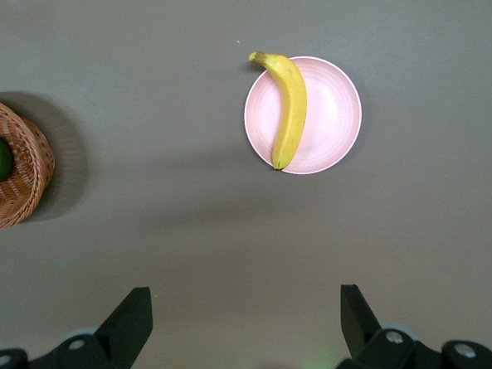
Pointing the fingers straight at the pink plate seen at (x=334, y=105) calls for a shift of 129 mm right and 131 mm up.
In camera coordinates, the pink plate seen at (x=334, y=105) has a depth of 548 mm.
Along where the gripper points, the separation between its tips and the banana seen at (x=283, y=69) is 369 mm.
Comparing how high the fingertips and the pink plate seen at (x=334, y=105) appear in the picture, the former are lower.
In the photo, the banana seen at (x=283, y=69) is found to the right of the gripper.
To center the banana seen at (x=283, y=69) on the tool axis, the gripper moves 39 mm right and 184 mm up.
